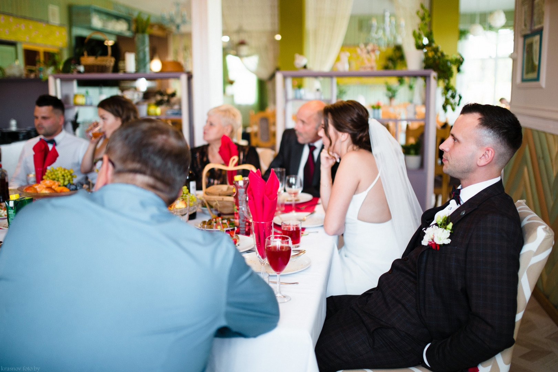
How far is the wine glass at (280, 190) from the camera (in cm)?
260.7
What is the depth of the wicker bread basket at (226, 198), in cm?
245.9
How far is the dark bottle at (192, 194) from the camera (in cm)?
258.8
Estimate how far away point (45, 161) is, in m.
2.846
